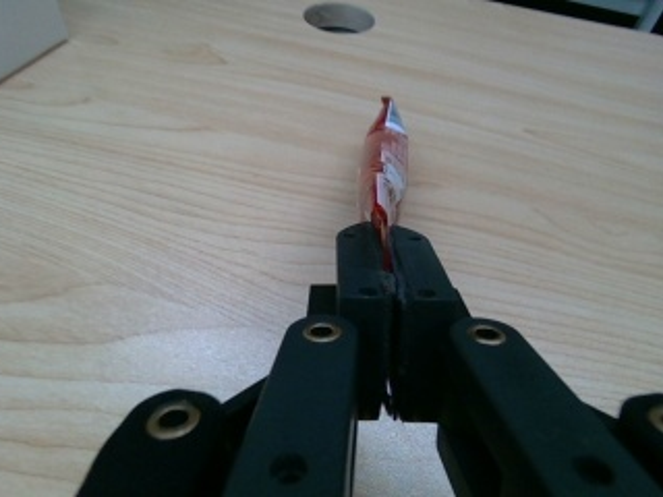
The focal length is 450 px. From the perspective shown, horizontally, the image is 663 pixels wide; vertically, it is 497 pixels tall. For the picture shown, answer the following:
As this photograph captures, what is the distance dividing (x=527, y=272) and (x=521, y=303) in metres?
0.016

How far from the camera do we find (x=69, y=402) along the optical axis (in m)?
0.132

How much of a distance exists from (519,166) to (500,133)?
2.7 cm

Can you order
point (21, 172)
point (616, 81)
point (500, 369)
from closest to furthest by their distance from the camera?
1. point (500, 369)
2. point (21, 172)
3. point (616, 81)

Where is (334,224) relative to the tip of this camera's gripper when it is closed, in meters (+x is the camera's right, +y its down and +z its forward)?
(-0.010, -0.016, 0.073)

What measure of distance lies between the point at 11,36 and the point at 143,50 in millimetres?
63

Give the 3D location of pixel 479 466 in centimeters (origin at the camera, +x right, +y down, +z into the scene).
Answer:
(2.2, 3.3, 6.7)

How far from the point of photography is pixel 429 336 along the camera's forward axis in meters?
0.080

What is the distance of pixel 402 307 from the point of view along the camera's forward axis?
8.1 centimetres

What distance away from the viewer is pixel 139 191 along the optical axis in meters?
0.190

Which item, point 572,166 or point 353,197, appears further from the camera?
point 572,166

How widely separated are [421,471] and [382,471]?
11 mm

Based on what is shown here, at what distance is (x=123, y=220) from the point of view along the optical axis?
179 mm

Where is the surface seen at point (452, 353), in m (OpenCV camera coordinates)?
(0.019, 0.017, 0.072)

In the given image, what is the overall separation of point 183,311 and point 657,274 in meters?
0.186

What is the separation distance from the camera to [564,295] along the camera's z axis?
0.170 m

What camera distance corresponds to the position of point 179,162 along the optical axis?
8.00 inches

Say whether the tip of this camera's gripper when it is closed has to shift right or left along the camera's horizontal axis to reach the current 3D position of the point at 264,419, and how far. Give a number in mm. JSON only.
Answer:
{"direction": "left", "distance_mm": 20}

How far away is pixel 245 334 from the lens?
0.494 feet

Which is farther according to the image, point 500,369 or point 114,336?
point 114,336

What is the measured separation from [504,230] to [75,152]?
192 mm

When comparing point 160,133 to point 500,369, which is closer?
point 500,369

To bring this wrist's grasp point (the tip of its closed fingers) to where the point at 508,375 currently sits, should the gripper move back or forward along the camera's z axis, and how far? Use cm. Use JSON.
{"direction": "back", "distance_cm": 5.0}

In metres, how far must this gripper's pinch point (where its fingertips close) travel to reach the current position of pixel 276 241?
0.074

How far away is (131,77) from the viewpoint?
0.802 ft

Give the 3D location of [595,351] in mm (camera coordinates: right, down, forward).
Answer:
(93, 36, 155)

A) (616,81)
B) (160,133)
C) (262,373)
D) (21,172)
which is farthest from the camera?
(616,81)
